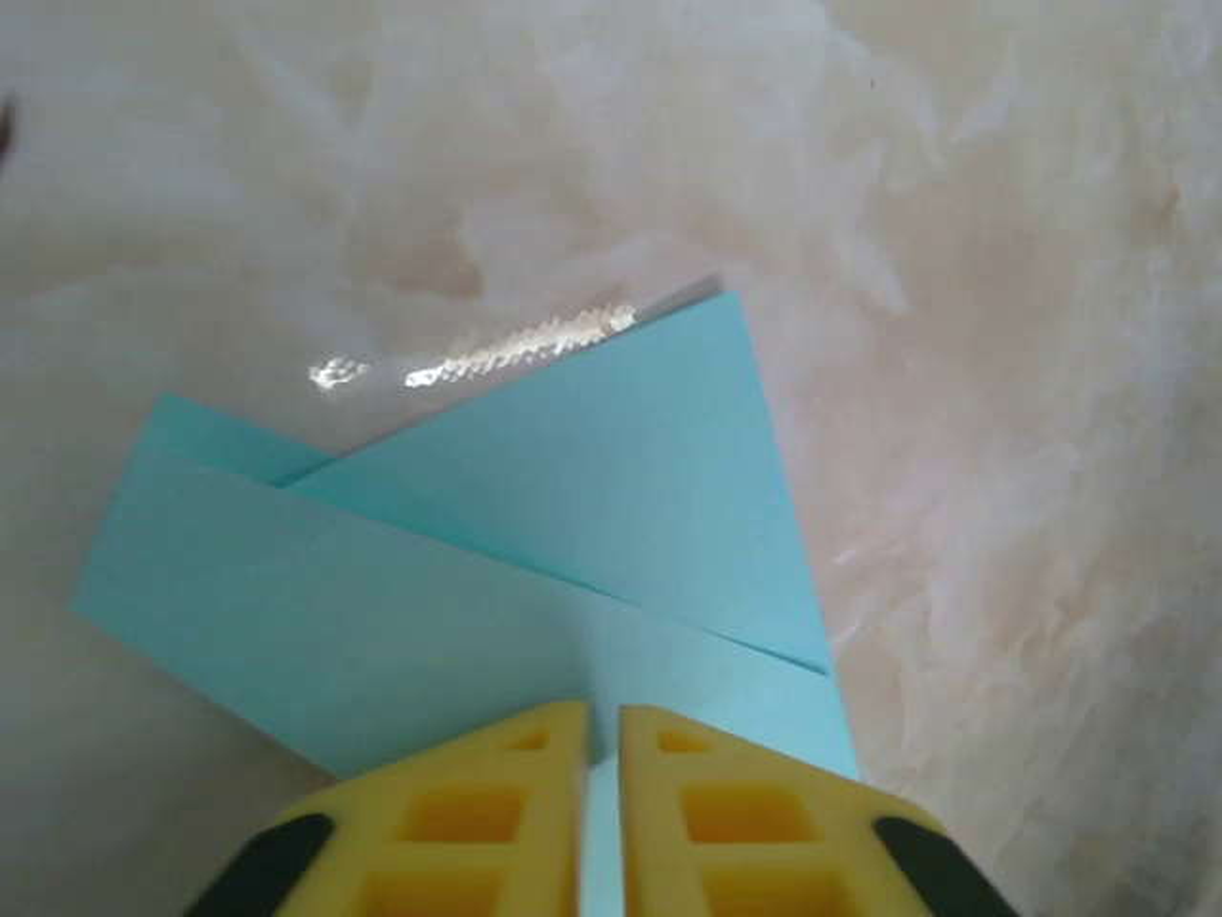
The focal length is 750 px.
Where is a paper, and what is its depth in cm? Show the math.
Pixel: (617, 472)
Edge pixels: (561, 578), (647, 323)
Size in the image = sqrt((647 - 561)^2 + (578 - 323)^2) = 269 px
Actual size: about 3.3 cm
Depth = focal length * actual size / size in the image = 750 * 3.3 / 269 = 9.2 cm
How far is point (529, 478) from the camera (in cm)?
8.7
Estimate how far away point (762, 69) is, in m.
0.096
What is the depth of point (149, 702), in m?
0.070
